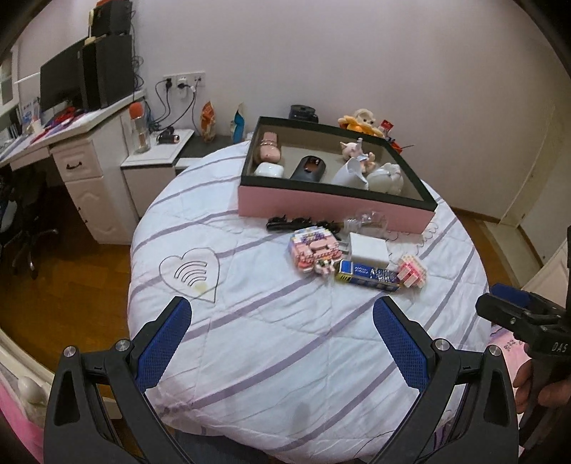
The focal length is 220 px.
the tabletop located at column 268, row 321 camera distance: 7.3 inches.
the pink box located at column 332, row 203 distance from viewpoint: 10.3 inches.
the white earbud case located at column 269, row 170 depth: 12.4 inches.
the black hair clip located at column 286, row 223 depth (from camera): 10.3 inches.
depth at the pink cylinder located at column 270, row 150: 13.1 inches.
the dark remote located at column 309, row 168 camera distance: 13.7 inches.
